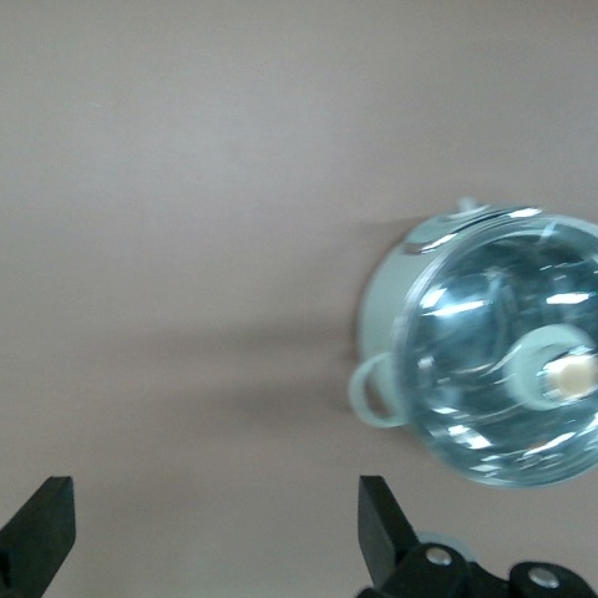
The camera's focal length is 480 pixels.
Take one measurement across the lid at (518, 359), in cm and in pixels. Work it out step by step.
Real span ≈ 24.3 cm
Opposite edges: (518, 218), (518, 485)
Span in pixels = 485 − 218 = 267 px
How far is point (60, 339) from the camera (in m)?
0.545
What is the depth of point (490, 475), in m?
0.439
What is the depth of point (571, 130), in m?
0.520
